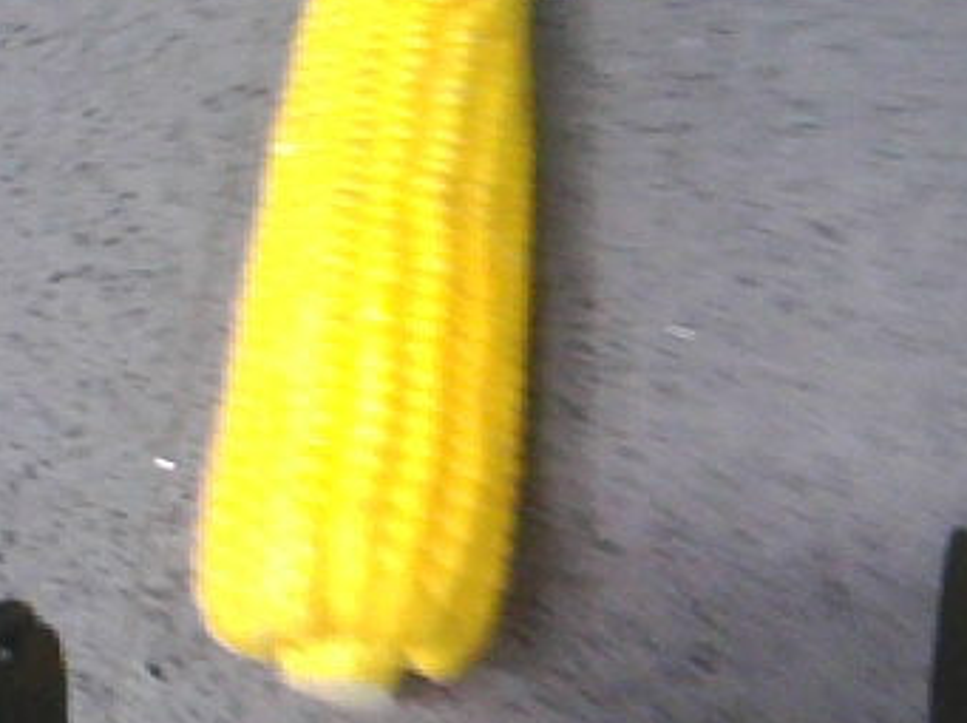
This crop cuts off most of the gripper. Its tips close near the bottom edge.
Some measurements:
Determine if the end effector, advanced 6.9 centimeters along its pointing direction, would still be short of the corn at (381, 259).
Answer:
yep
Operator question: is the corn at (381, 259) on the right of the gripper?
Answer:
nope
